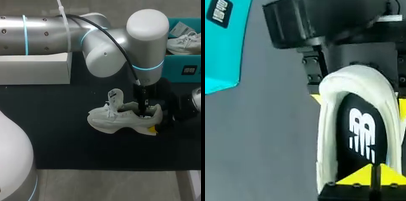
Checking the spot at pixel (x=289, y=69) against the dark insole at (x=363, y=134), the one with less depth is the dark insole at (x=363, y=134).
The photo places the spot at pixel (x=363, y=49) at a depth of 0.23 metres.
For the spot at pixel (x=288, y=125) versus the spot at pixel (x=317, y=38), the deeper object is the spot at pixel (x=288, y=125).
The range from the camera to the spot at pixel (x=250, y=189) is 0.32 metres.
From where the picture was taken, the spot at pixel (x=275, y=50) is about 0.30 metres away.
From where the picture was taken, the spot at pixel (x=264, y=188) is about 0.31 metres away.
